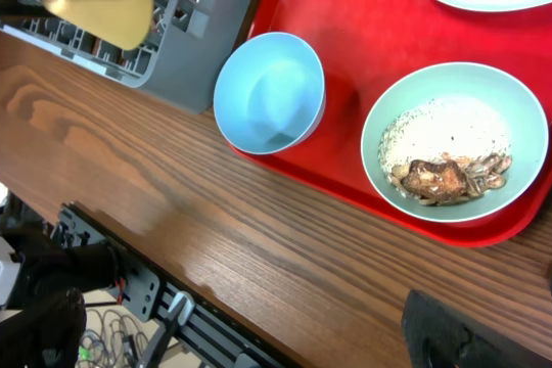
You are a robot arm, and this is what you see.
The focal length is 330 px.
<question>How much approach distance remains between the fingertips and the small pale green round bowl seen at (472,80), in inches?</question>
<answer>7.6 in</answer>
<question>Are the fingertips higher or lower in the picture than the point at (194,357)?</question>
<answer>higher</answer>
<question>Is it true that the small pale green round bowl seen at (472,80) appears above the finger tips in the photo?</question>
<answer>yes</answer>
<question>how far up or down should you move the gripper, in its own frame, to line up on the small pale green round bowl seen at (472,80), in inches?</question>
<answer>up: 1.5 in</answer>
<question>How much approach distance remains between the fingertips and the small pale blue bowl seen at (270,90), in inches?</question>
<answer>12.0 in</answer>
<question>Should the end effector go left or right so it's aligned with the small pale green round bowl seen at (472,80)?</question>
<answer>right</answer>
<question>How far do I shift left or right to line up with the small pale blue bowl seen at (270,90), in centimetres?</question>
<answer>right: 2.8 cm</answer>
